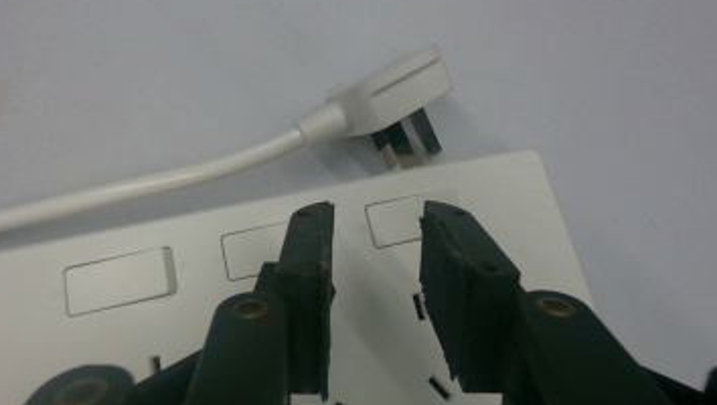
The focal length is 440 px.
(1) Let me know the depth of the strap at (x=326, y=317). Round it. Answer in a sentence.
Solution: This photo doesn't show any strap.
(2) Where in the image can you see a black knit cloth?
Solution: I'd need a view that shows the black knit cloth, and this one doesn't.
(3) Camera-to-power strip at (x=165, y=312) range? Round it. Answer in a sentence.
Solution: It's roughly 12 centimeters from the lens.
